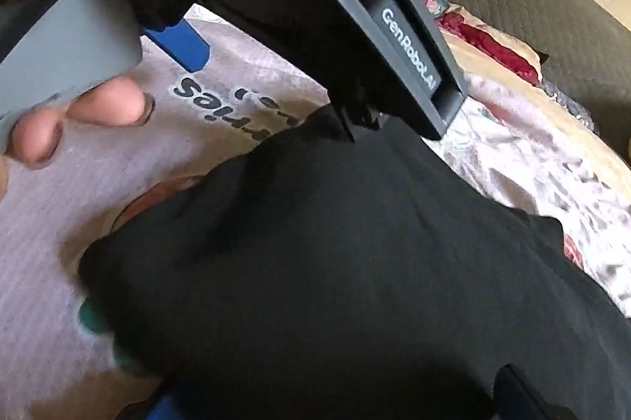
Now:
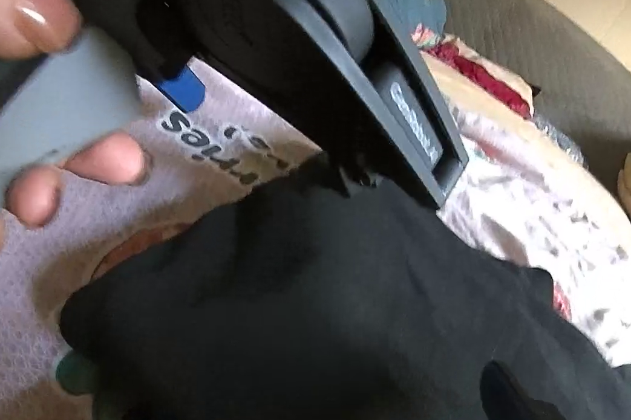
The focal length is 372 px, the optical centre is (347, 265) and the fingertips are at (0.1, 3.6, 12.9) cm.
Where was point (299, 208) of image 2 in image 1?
[305, 154]
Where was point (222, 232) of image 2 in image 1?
[232, 179]
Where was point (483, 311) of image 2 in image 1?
[493, 252]
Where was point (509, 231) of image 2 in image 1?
[518, 185]
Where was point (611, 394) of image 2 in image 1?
[625, 342]
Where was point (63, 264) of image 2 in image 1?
[87, 219]
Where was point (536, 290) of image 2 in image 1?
[547, 236]
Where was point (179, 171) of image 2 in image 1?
[193, 131]
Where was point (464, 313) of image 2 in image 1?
[475, 251]
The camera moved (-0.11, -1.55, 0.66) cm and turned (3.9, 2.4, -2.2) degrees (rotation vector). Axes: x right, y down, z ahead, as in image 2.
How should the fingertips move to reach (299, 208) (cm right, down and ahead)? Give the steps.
Match in image 1: (305, 154)
Lens distortion: too large to triangulate
Depth ≈ 14.4 cm
Right of the camera = (x − centre x) × depth / focal length = (299 − 347) × 14.4 / 372 = -1.9 cm
Down from the camera = (y − centre y) × depth / focal length = (208 − 265) × 14.4 / 372 = -2.2 cm
Offset = (right, down, depth) − fingertips = (-1.9, -2.2, 14.4) − (0.1, 3.6, 12.9) = (-2.0, -5.8, 1.5) cm
Would the fingertips close on that exact spot? no
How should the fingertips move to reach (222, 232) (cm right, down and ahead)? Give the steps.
Match in image 1: (232, 179)
Lens distortion: too large to triangulate
Depth ≈ 13.0 cm
Right of the camera ≈ -4.6 cm
Down from the camera ≈ -1.2 cm
Offset = (right, down, depth) − fingertips = (-4.6, -1.2, 13.0) − (0.1, 3.6, 12.9) = (-4.7, -4.8, 0.1) cm
Would the fingertips close on that exact spot? no
